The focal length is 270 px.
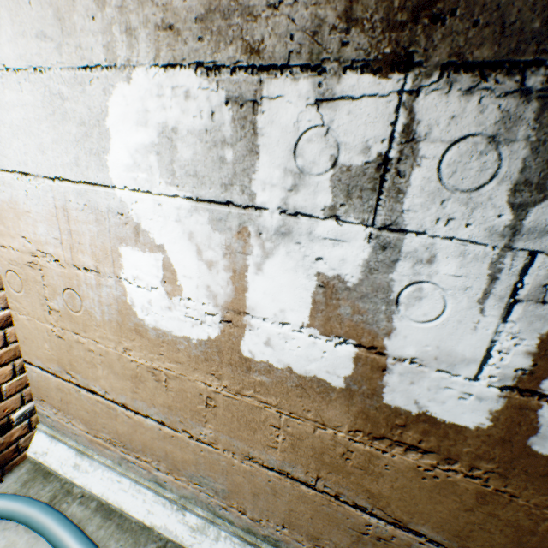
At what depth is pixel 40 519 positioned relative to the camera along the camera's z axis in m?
1.27

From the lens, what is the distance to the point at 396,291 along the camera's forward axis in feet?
2.30

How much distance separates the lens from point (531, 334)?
0.63 meters

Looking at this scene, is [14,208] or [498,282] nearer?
[498,282]

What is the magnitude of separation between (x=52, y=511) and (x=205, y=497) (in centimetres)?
74

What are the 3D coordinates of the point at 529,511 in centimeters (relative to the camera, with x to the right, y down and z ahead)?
(70, 65, 75)

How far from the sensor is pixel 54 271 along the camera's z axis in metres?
1.16

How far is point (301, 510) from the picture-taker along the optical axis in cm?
107

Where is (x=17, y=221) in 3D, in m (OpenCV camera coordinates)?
(-1.07, -0.22, 1.14)

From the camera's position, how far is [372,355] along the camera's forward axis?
2.55ft

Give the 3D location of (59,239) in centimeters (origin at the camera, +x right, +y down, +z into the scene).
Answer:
(-85, -14, 108)

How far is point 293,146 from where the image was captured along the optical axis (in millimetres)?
684

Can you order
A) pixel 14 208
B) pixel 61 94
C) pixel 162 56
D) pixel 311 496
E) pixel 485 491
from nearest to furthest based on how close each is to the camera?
pixel 162 56 < pixel 485 491 < pixel 61 94 < pixel 311 496 < pixel 14 208

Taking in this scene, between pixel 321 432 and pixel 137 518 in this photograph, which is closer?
pixel 321 432

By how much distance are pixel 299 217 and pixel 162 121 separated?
486 millimetres

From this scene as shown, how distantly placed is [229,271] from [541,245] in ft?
2.49

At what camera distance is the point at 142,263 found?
3.19 feet

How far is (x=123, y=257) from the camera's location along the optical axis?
995mm

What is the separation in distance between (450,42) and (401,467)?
3.60 ft

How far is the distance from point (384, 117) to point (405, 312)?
1.52 feet

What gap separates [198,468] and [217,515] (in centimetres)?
27

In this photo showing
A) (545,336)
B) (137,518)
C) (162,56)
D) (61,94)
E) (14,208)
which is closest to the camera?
(545,336)

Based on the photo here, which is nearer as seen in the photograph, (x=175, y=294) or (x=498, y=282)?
(x=498, y=282)
